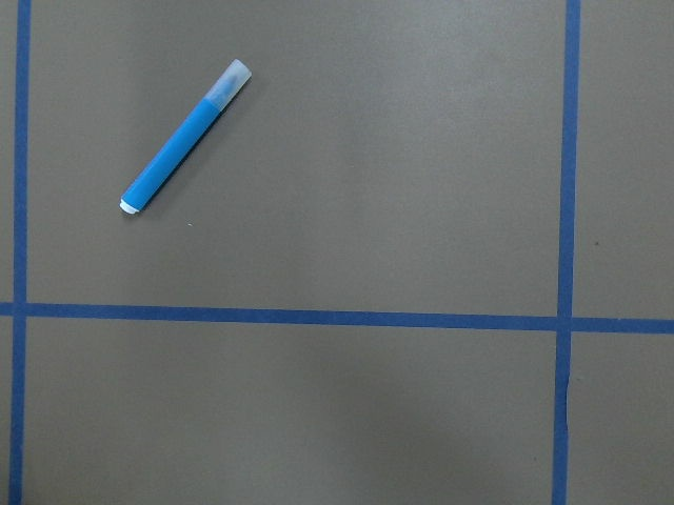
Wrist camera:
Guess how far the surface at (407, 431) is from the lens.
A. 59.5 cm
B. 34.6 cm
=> B.
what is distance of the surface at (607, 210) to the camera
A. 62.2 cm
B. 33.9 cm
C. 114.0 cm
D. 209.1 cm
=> B.
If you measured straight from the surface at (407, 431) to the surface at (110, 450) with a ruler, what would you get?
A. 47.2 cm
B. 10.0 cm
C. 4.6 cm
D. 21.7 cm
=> D.
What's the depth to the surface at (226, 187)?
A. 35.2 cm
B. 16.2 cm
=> A.
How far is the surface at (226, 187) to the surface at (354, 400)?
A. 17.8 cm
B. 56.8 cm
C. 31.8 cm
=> A.
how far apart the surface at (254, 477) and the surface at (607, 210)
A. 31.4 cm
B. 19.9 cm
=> A.
